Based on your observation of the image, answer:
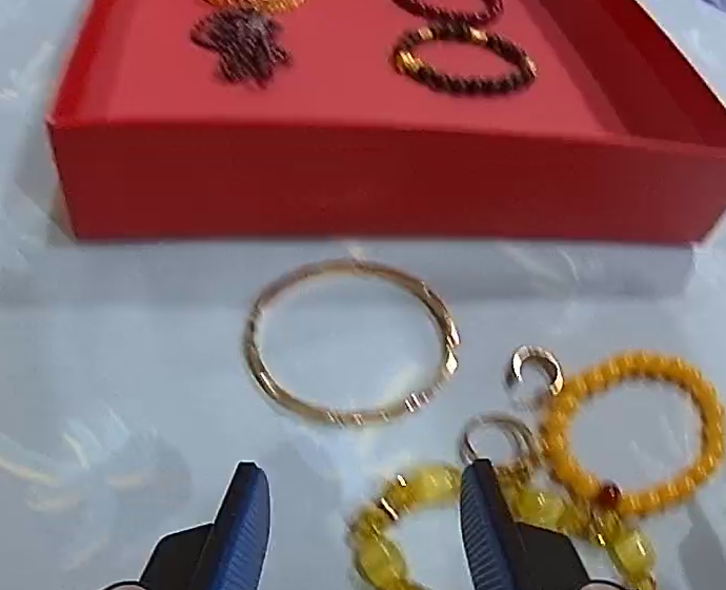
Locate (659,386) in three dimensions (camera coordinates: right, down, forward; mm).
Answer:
(100, 30, 201)

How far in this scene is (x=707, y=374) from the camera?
20.7 cm

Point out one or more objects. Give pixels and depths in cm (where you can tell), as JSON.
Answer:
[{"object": "thin gold bangle", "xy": [355, 341]}, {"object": "open hoop earring", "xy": [535, 367]}, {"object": "chunky clear-yellow bracelet", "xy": [415, 572]}, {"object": "small ring", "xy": [491, 435]}, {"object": "orange-yellow bead bracelet", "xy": [633, 435]}, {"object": "red tray", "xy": [391, 181], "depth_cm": 19.1}]

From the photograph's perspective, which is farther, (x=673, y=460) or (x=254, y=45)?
(x=254, y=45)

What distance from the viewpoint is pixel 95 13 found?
7.74 inches

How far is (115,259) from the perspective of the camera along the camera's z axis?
193 millimetres

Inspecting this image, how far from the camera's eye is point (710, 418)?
0.633ft

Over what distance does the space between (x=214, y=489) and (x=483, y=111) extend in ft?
0.64

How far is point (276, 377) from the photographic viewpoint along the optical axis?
7.05 inches

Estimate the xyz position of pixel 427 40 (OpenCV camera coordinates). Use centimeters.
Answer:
(3.2, -12.4, 29.9)

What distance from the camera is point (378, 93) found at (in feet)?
0.87

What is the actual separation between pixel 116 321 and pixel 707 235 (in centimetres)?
22.3

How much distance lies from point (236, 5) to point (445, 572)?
0.860ft

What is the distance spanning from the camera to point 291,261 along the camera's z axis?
204 millimetres

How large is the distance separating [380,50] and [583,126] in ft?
0.33

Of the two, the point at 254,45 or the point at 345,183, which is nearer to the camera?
the point at 345,183

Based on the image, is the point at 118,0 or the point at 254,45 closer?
the point at 118,0

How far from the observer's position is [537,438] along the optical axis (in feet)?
0.59
